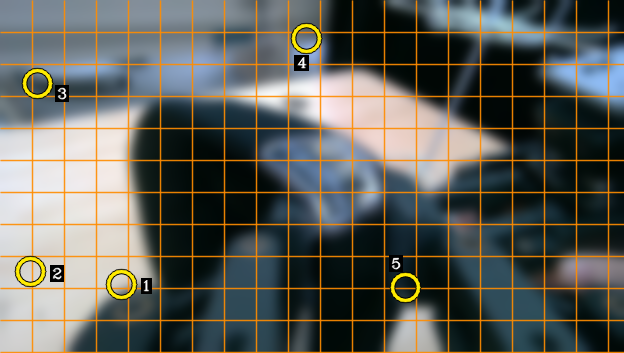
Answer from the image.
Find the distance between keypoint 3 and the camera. 160 centimetres
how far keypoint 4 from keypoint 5 179 centimetres
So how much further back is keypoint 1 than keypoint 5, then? 18 centimetres
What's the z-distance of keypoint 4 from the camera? 170 centimetres
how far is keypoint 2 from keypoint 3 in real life 184 centimetres
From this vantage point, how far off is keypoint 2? 26 centimetres
